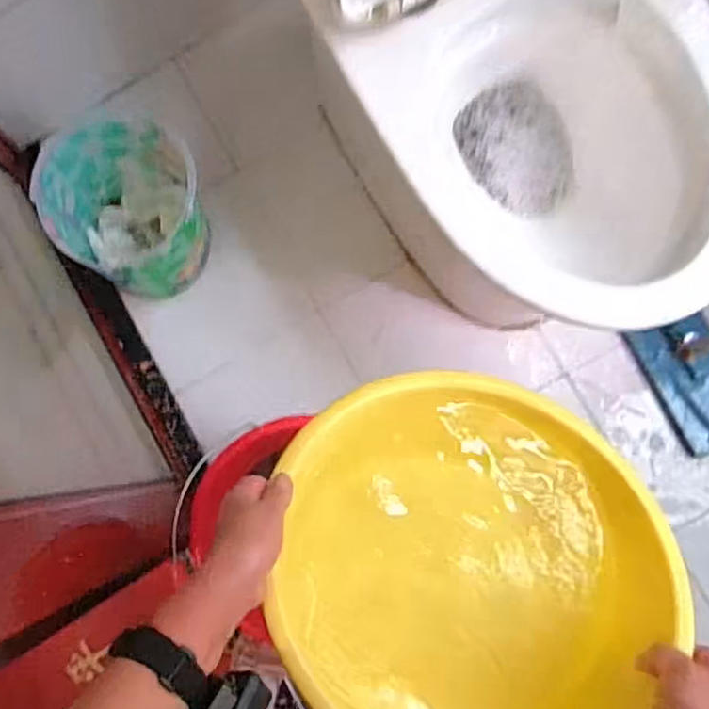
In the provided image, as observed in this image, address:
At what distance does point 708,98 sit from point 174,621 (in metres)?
0.803

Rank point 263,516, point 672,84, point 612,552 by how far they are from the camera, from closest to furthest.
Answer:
point 263,516 → point 612,552 → point 672,84

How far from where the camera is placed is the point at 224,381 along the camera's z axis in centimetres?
117.9

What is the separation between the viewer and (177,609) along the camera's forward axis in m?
0.434

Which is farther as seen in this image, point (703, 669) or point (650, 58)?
point (650, 58)

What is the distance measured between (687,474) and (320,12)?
0.907m

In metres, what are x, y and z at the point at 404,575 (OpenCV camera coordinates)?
(0.040, 0.210, 0.637)

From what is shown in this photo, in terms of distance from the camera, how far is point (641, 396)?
3.991ft

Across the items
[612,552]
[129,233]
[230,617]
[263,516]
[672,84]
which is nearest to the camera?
[230,617]

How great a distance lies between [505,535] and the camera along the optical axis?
2.091ft

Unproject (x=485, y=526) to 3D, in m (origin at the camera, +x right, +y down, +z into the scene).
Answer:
(0.112, 0.161, 0.639)

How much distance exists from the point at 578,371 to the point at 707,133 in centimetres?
44.7

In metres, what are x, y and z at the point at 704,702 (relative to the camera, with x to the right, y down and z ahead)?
(0.232, 0.242, 0.497)

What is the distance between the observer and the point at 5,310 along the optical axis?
736 millimetres

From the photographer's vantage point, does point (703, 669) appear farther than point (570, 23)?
No

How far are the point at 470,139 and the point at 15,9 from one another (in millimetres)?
696

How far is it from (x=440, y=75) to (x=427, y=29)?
5.9 centimetres

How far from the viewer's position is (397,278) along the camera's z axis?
1.202m

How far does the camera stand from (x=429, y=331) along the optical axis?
1.214 metres

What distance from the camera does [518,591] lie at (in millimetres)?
632

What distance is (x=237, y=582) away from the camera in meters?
0.468

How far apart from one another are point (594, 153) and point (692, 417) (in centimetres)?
50.3

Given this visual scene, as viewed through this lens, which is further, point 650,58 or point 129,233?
point 129,233
